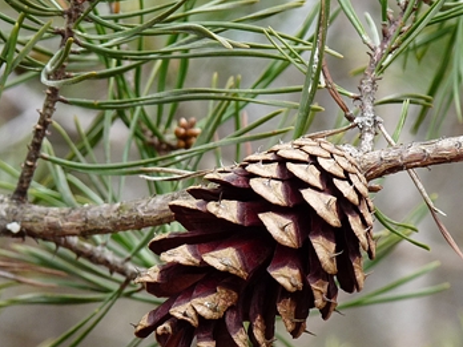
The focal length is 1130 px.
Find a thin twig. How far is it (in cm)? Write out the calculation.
Pixel: (47, 109)
Edge pixels: (20, 200), (76, 0)
Apparent size = sqrt((76 - 20)^2 + (200 - 0)^2) = 208 px
Actual size: about 4.6 cm
Distance = focal length * actual size / apparent size = 1130 * 4.6 / 208 = 25.0 cm
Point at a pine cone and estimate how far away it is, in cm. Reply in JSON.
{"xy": [258, 255], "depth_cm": 22.6}
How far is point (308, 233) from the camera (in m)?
0.226
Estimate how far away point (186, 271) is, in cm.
22.6
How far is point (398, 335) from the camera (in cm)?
63.2
